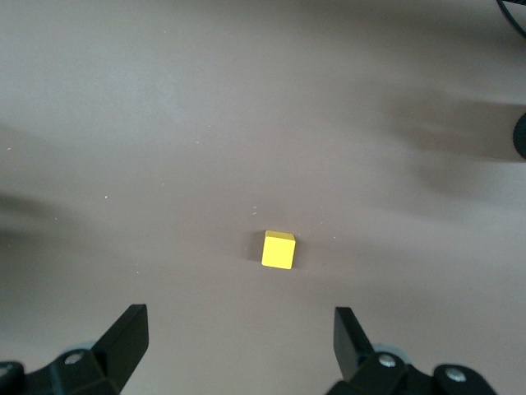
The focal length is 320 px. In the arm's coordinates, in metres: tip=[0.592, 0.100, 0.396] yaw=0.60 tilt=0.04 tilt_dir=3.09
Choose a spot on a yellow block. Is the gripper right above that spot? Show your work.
Yellow block: at (278, 248)
Going straight down, the gripper lands at: (263, 211)
Error right in the image ≈ 0.024 m
Error up in the image ≈ -0.055 m
Image right, in the arm's axes = (cos(yaw), sin(yaw)) = (cos(0.60), sin(0.60)) = (0.825, 0.565)
Image up, in the arm's axes = (-sin(yaw), cos(yaw)) = (-0.565, 0.825)
Move = error right * image right + error up * image up = 0.024 * (0.825, 0.565) + (-0.055) * (-0.565, 0.825) = (0.051, -0.032) m
Target = tip + move = (0.592, 0.100) + (0.051, -0.032) = (0.643, 0.068) m
Distance to move = sqrt(0.051^2 + (-0.032)^2) = 0.060 m
Lined up (within 0.02 m)? 0.060 >= 0.02, so no
